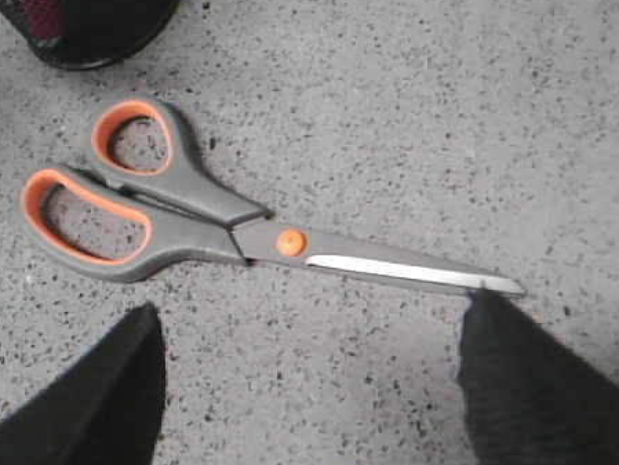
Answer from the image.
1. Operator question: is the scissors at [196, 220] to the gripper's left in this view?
yes
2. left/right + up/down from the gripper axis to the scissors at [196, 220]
You'd move 1.7 in to the left and 1.5 in down.
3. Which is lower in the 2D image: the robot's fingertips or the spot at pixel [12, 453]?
In the 2D image, the spot at pixel [12, 453] appears lower than the robot's fingertips.
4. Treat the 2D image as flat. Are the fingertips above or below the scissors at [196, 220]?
In the 2D image, the fingertips are below the scissors at [196, 220].
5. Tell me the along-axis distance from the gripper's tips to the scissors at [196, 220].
Roughly 5.3 in ahead of the tips.
